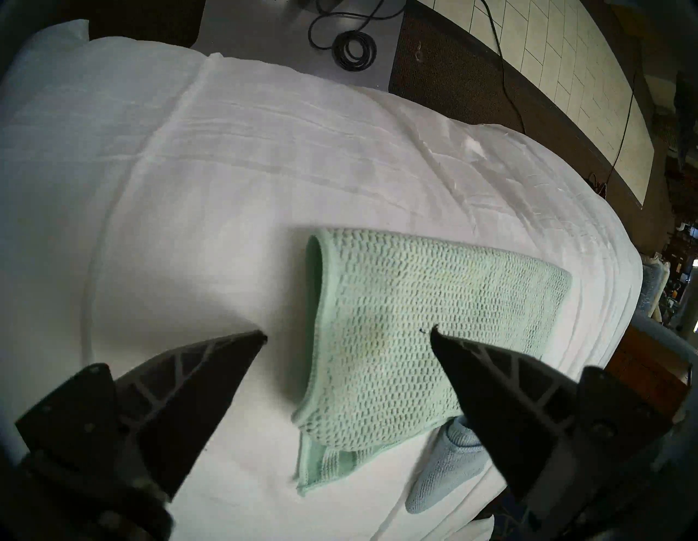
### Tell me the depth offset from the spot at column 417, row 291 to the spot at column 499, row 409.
-6.9 cm.

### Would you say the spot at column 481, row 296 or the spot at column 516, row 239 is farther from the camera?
The spot at column 516, row 239.

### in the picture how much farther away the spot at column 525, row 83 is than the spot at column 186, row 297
94.9 cm.

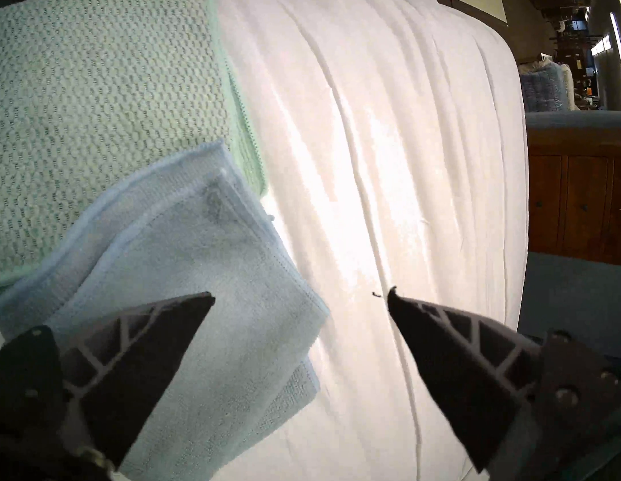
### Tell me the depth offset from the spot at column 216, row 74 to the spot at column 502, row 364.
-7.3 cm.

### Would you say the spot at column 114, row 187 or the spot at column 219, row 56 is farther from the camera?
The spot at column 219, row 56.

